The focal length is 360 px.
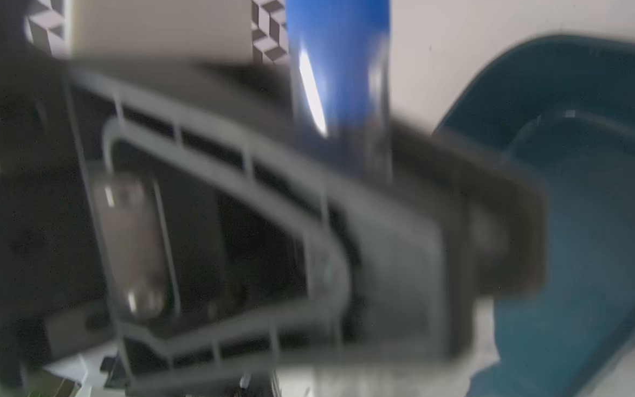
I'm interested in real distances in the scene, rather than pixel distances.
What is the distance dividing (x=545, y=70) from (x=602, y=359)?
0.167m

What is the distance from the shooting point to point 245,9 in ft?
0.394

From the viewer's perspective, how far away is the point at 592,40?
19.7 cm

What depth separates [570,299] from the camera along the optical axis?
215 mm

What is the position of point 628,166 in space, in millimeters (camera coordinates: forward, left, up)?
(218, -194, 19)

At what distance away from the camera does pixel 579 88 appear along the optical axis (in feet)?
0.745

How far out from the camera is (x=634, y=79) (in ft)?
0.621

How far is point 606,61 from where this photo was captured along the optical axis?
19.5cm

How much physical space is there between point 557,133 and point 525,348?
144 mm

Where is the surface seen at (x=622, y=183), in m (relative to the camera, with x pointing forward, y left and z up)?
(0.217, -0.188, 0.009)

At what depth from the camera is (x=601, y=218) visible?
0.219m

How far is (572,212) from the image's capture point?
0.763ft

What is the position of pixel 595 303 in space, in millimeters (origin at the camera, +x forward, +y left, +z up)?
(205, -160, -56)

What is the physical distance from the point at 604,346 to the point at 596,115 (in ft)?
0.509

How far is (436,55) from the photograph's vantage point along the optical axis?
1.325 feet
